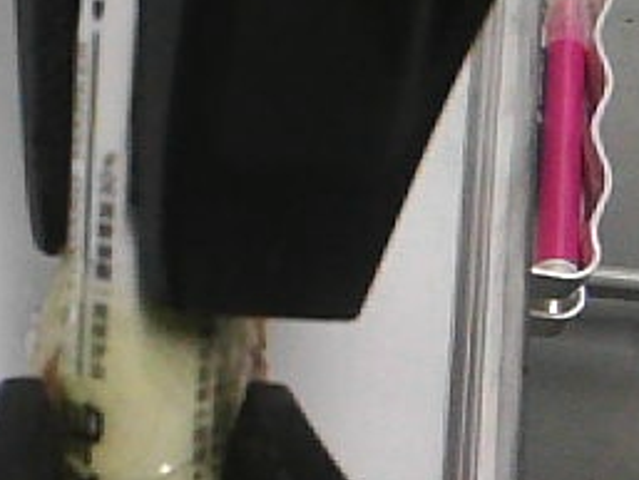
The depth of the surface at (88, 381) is 4.0 inches.
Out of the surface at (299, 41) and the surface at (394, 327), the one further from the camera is the surface at (394, 327).
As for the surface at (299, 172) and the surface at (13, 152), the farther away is the surface at (13, 152).
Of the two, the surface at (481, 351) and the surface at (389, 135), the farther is the surface at (481, 351).
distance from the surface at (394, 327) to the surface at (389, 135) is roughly 6.0 inches
